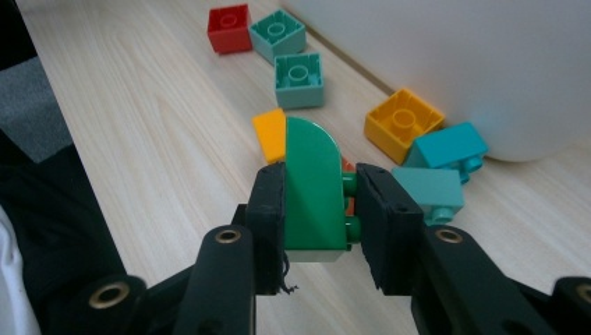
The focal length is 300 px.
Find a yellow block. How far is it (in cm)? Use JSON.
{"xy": [269, 122], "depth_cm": 17.1}
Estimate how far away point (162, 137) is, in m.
0.213
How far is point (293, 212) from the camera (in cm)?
9.6
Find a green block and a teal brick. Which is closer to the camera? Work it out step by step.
Green block: pixel (314, 204), depth: about 9.7 cm
Teal brick: pixel (278, 32), depth: about 23.3 cm
Comparison: 9.7 < 23.3
Closer: green block
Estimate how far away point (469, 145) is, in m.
0.151
